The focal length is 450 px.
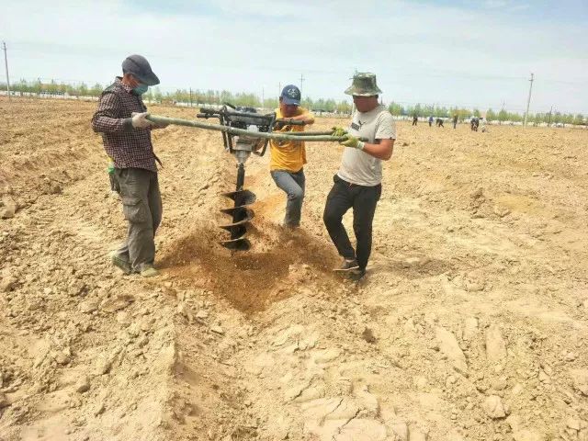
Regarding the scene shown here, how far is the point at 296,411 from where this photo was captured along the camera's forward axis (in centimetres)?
258

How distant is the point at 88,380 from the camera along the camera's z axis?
2.68 meters

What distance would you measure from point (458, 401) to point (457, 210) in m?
4.83

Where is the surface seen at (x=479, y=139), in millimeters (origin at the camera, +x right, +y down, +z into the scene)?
(7875, -3459, 19250)

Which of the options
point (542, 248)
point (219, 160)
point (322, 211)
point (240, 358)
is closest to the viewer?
point (240, 358)

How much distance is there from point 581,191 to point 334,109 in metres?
66.2

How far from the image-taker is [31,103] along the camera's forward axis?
32688 millimetres

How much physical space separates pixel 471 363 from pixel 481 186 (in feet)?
18.1

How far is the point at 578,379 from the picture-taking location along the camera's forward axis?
2.95 meters

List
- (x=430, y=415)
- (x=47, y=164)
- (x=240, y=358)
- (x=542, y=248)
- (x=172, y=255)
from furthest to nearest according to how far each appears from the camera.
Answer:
1. (x=47, y=164)
2. (x=542, y=248)
3. (x=172, y=255)
4. (x=240, y=358)
5. (x=430, y=415)

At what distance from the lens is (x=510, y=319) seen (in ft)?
11.8

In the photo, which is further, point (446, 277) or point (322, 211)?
point (322, 211)

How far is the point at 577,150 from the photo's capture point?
14.1 metres

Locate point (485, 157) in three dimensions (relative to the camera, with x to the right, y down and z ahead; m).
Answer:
(5.04, -1.66, 11.91)

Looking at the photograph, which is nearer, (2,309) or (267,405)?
(267,405)

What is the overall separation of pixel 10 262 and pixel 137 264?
1240mm

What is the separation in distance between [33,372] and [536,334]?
3.45 metres

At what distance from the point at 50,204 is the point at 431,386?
5.65 m

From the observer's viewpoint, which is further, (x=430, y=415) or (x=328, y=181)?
(x=328, y=181)

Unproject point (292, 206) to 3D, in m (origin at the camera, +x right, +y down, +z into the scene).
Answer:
(-0.01, -0.15, 4.80)

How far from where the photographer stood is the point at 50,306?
3494 mm

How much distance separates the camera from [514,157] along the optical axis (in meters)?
11.9

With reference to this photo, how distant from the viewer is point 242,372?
2986mm
